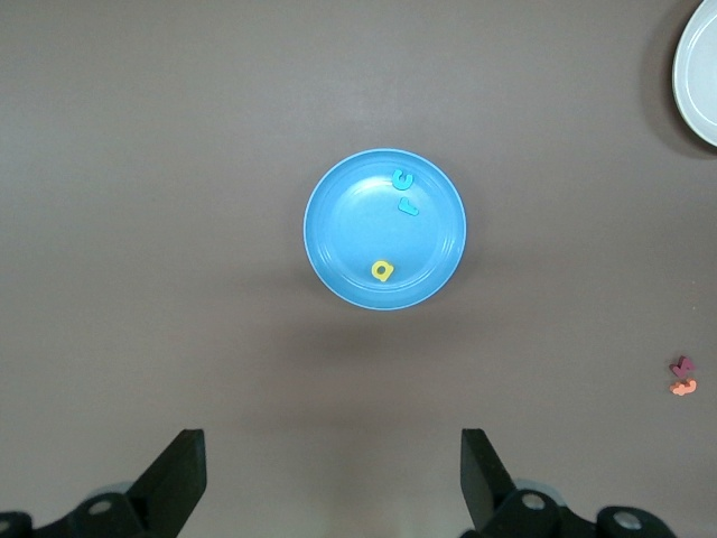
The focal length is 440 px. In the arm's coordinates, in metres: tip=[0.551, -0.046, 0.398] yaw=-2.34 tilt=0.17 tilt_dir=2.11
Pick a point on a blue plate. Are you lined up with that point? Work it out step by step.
Blue plate: pixel (337, 224)
Where the gripper would land: (367, 245)
Gap right in the picture ≈ -0.036 m
Gap up in the picture ≈ 0.026 m
Picture right, in the arm's axes = (cos(yaw), sin(yaw)) = (cos(-2.34), sin(-2.34)) = (-0.696, -0.718)
Picture up, in the arm's axes = (-sin(yaw), cos(yaw)) = (0.718, -0.696)
Move = gap right × picture right + gap up × picture up = -0.036 × (-0.696, -0.718) + 0.026 × (0.718, -0.696) = (0.044, 0.008) m
Target = tip + move = (0.551, -0.046) + (0.044, 0.008) = (0.595, -0.038) m
Distance to move = √(0.044² + 0.008²) = 0.045 m
Lined up (within 0.02 m)? 0.045 ≥ 0.02, so no
